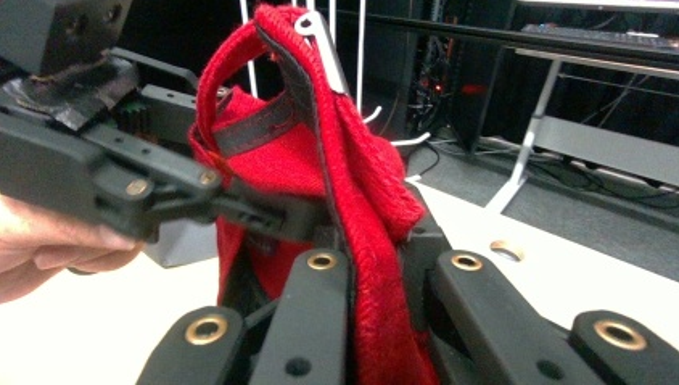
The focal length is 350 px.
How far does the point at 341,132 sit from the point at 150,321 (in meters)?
0.41

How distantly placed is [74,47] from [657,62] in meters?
1.18

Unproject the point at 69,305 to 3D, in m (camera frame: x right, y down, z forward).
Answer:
(-0.320, 0.134, 0.412)

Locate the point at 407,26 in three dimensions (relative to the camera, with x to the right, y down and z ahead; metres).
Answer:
(0.234, -0.568, 1.192)

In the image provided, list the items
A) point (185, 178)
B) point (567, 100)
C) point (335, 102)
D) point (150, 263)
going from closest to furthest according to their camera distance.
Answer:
point (335, 102) < point (185, 178) < point (150, 263) < point (567, 100)

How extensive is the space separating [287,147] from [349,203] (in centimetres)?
5.1

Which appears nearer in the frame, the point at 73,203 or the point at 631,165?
the point at 73,203

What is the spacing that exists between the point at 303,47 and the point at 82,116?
0.298 ft

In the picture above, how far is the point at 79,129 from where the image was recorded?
0.397 ft

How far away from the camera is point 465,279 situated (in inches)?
2.63

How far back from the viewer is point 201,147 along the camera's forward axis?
0.15 meters

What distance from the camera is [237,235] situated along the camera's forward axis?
157 millimetres

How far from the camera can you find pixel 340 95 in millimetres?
86

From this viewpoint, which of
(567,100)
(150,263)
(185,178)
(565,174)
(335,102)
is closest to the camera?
(335,102)

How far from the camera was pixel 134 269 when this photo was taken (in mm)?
463

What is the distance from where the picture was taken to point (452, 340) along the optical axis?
0.07 m

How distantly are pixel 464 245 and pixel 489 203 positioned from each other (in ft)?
3.98

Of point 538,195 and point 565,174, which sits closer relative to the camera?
point 538,195

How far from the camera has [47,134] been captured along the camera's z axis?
0.363ft

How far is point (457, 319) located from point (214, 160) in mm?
108

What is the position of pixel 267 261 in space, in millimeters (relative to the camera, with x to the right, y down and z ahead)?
(-32, 31, 155)

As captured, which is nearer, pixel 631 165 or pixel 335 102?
pixel 335 102

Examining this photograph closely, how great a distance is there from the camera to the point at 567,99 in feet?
5.67
